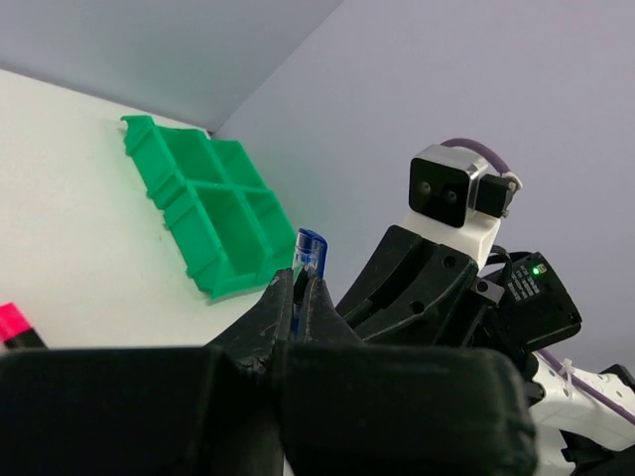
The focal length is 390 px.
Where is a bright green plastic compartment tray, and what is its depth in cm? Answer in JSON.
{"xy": [228, 223], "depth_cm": 69.4}
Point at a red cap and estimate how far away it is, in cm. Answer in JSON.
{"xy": [14, 322], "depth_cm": 36.5}
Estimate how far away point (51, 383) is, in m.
0.032
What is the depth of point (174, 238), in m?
0.622
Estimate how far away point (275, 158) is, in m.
0.891
